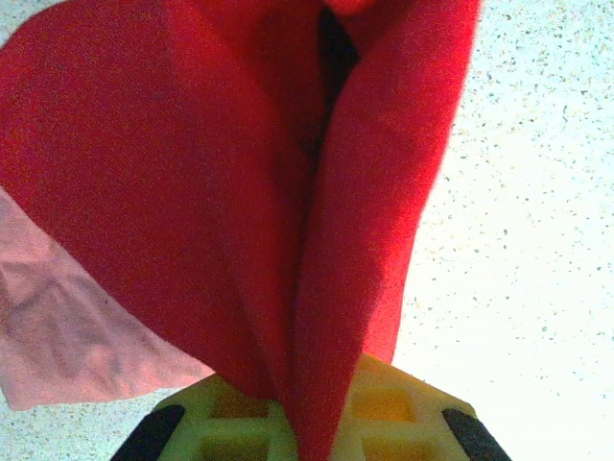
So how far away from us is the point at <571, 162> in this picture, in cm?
Maybe 28.5 centimetres.
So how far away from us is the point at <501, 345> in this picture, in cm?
Maybe 29.4 centimetres.
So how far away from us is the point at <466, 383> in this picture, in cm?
Maybe 29.6 centimetres.
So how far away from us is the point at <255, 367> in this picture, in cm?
Maybe 6.9 centimetres.
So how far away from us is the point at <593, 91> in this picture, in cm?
Maybe 28.1 centimetres.
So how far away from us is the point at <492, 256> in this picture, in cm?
Maybe 29.0 centimetres.
